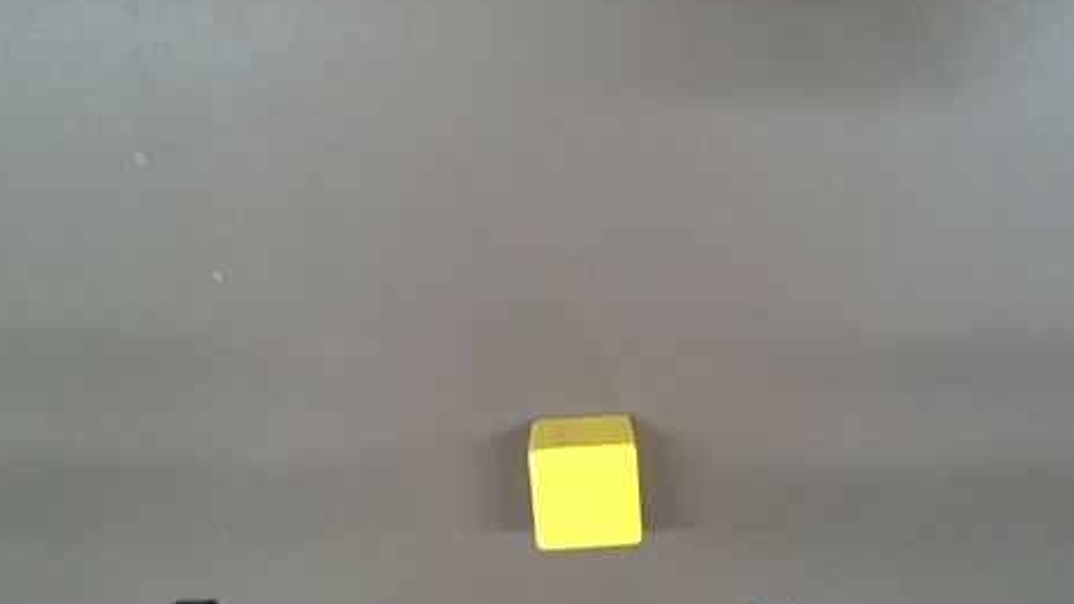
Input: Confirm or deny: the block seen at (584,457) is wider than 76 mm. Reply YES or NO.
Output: NO
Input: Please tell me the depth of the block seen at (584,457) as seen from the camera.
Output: 41.1 cm
